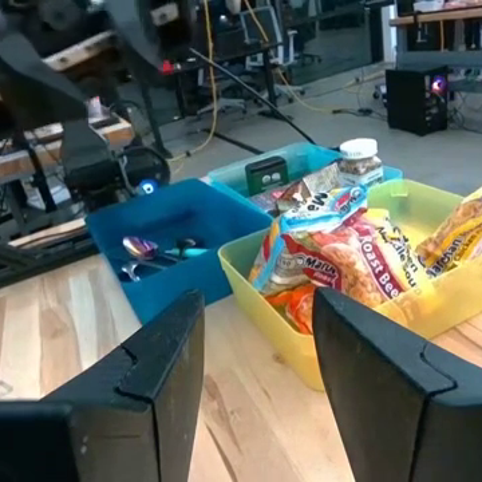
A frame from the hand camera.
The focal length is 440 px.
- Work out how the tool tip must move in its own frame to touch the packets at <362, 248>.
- right by 9.6 centimeters, down by 7.3 centimeters and forward by 22.2 centimeters
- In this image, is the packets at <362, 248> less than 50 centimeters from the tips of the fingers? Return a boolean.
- true
